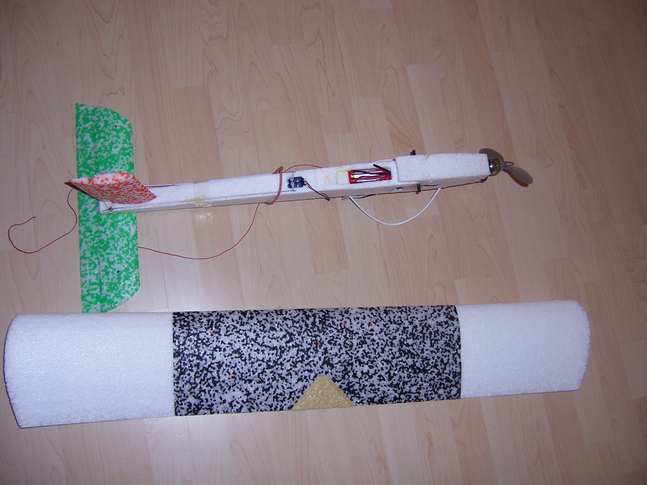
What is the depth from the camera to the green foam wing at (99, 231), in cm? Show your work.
Edges: (102, 107), (110, 310)
Physical size across the line of sight ≈ 33.4 cm
Size in pixels = √((110 − 102)² + (310 − 107)²) = 203 px
Focal length ≈ 620 px
Depth = focal length × physical size / size in pixels = 620 × 33.4 / 203 = 102.0 cm
